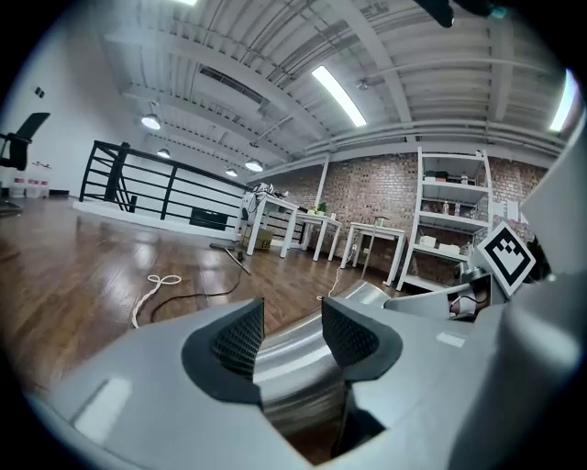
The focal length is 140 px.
Question: Checking: how far is the point at [364, 165] from my camera right now (meters)? A rough figure will do.
Answer: 2.6 meters

Question: What's the camera depth reading for the point at [389, 130] (meters)? A rough figure will do.
Answer: 2.0 meters

Question: please estimate depth for the point at [363, 179]
Use meters. A rough figure will do.
Answer: 2.6 meters

Question: Which has the larger depth value, the point at [354, 131] or the point at [215, 165]?
Answer: the point at [215, 165]

Question: For the point at [339, 176] and the point at [248, 237], how much farther from the camera is the first (meters)? A rough figure will do.
Answer: 1.2 meters

Question: The point at [389, 130] and the point at [364, 165]: distance (meters)? A rough figure will do.
Answer: 0.9 meters

